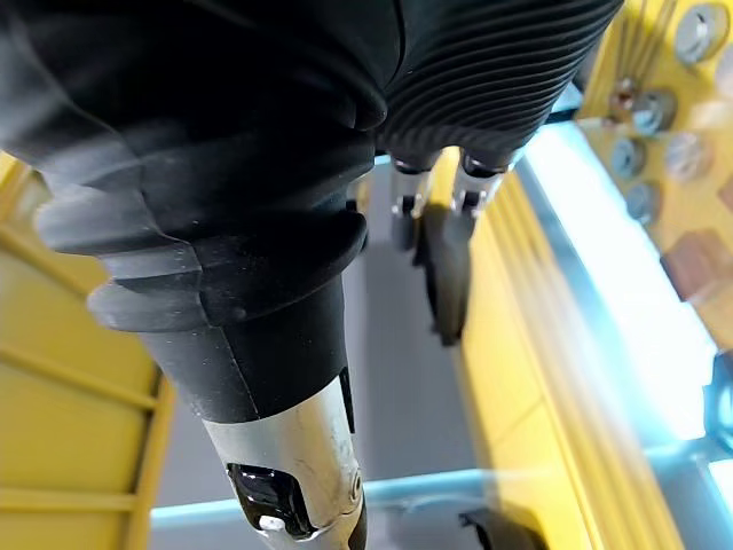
which is deeper the spot at pixel 466,212 or the spot at pixel 241,152
Format: JSON
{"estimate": "spot at pixel 466,212"}
From where this photo was taken, how far away is the spot at pixel 253,478 (m)? Format: JSON
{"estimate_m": 0.085}
Compute the depth of the spot at pixel 340,456 in camera coordinates. Give it in m. Format: JSON
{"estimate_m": 0.093}
From this vantage point, how far off is the spot at pixel 280,398 (m)? Format: JSON
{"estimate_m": 0.076}
Need depth of the spot at pixel 504,37 from the camera. Give it in m. Format: JSON
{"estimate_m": 0.066}
